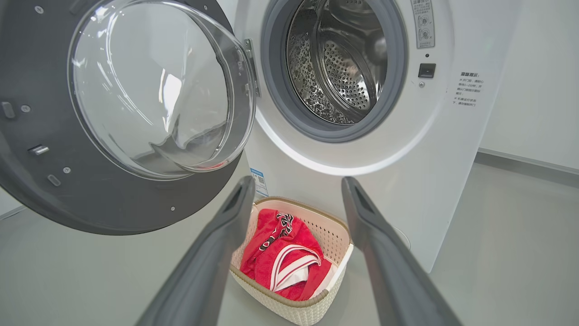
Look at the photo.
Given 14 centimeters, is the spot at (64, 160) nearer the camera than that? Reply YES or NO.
NO
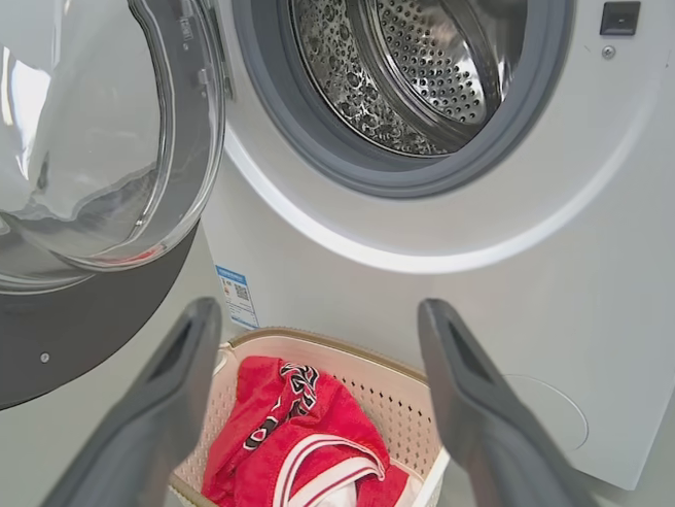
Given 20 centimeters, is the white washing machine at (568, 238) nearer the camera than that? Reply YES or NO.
NO
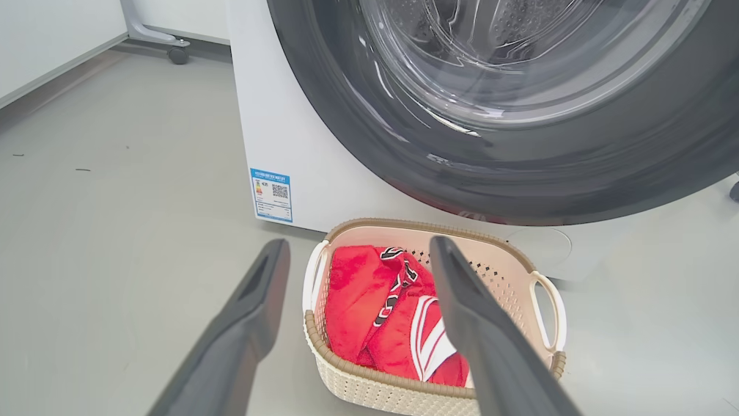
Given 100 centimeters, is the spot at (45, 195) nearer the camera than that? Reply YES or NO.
YES
